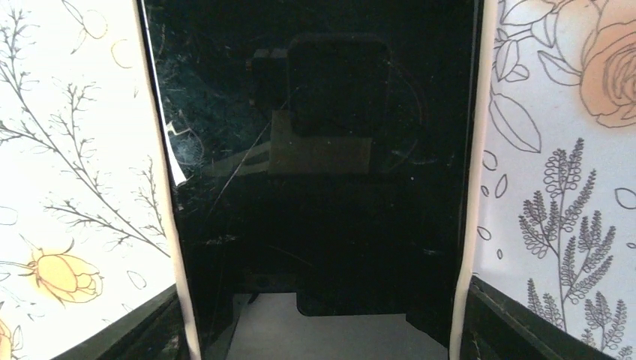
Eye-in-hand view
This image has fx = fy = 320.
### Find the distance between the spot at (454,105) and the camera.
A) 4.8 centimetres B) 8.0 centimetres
B)

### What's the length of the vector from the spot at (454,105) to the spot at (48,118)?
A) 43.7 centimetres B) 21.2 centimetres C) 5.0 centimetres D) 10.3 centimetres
D)

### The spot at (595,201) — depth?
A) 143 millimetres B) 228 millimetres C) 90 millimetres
C)

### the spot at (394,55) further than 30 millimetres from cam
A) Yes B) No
A)

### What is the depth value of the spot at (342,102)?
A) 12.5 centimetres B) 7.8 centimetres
B)

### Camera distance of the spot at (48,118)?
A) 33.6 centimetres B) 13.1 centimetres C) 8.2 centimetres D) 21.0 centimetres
C)

